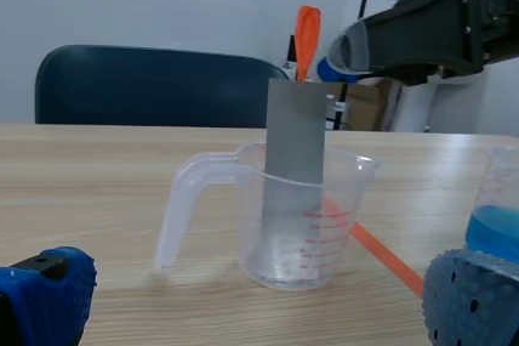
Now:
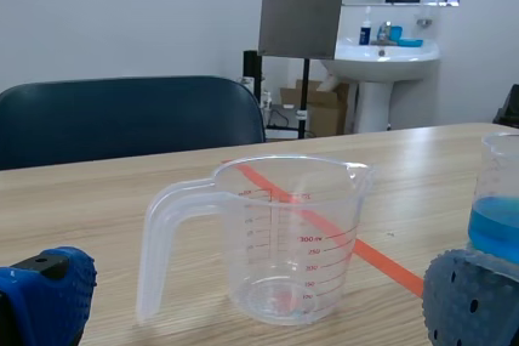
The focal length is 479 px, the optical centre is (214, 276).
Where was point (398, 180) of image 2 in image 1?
[415, 180]
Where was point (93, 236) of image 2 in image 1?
[124, 194]
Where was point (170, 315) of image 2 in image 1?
[183, 269]
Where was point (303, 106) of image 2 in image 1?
[343, 97]
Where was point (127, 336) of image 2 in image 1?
[144, 281]
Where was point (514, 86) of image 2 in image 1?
out of view
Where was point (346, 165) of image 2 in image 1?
[357, 158]
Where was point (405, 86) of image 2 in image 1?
[449, 91]
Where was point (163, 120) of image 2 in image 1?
[201, 95]
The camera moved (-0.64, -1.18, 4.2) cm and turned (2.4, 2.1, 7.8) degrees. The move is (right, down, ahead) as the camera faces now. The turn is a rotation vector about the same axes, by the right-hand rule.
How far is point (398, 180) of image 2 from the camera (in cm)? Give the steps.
Same point in image 1: (415, 180)
Lens distortion: small
Without the rotation = (415, 180) rotated by (-2.4, -2.1, -7.8) degrees = (380, 177)
Disparity in x = 380 − 398 = -18 px
Pixels from centre = 380 − 214 = 166 px
Depth = (focal length × move right − pixels from centre × move ahead) / disparity = (479 × (-0.64) − 166 × 4.2) / (-18) = (-306.56 − 697.2) / (-18) = -1003.76 / (-18) = 55.8 cm
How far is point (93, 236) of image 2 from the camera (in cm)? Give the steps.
Same point in image 1: (124, 194)
Lens distortion: small
Without the rotation = (124, 194) rotated by (-2.4, -2.1, -7.8) degrees = (97, 228)
Disparity in y = 228 − 236 = -8 px, too small to triangulate
Estimated depth ≈ 41.5 cm
